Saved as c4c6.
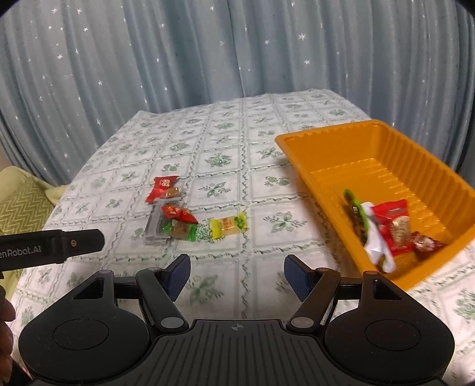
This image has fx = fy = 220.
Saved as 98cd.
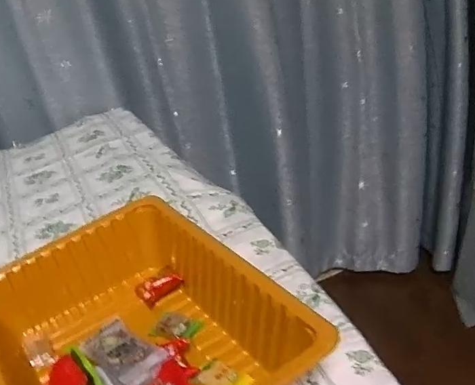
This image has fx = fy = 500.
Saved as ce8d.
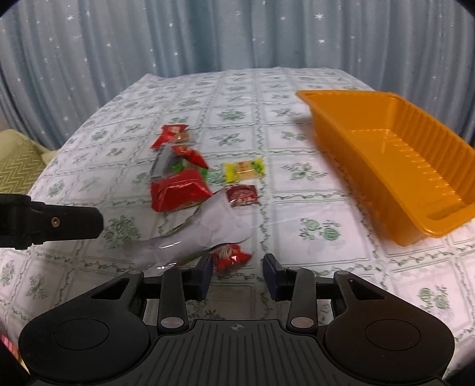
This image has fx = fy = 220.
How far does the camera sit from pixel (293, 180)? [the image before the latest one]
Pixel (293, 180) sits about 1194 mm away.
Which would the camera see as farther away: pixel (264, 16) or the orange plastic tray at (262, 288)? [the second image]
Pixel (264, 16), I'd say.
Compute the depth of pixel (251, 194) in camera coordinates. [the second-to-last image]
1232 mm.
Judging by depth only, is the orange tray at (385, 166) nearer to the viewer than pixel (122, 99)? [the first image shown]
yes
